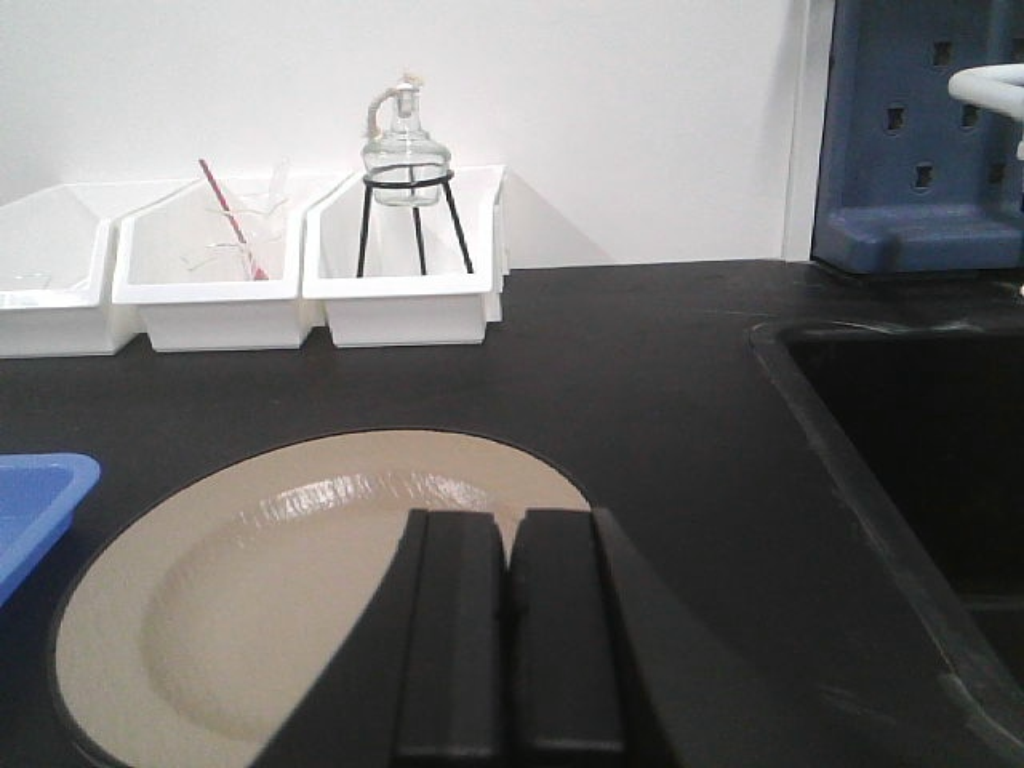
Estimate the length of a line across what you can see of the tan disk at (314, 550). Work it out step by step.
Real span ≈ 21.2 cm
Edge pixels: (80, 728), (468, 435)
Span in the image = √((468 - 80)² + (728 - 435)²) = 486 px
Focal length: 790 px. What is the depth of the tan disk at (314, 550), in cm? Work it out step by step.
Distance = focal length × real span / span in the image = 790 × 21.2 / 486 = 34.5 cm
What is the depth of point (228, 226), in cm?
77.7
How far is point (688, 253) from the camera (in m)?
0.849
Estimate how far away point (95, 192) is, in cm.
83.4
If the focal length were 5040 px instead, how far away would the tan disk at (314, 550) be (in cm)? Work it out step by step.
Distance = focal length × real span / span in the image = 5040 × 21.2 / 486 = 219.9 cm
